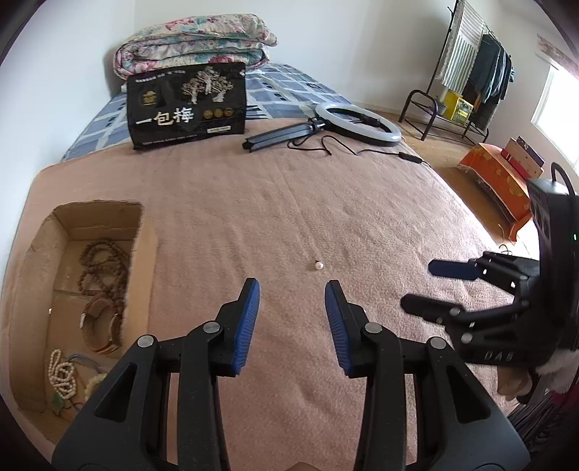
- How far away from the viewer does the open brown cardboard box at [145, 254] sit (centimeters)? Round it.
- That's 18 centimeters.
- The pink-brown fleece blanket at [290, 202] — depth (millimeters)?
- Around 312 millimeters.
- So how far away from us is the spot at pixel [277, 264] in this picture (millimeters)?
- Maybe 245 millimeters.
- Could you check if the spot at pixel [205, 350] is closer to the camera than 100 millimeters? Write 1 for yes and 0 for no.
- 1
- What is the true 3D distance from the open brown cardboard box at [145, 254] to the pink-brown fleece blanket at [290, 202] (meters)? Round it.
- Best guess: 0.20 meters.
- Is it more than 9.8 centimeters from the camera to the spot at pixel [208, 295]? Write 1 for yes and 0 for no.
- 1
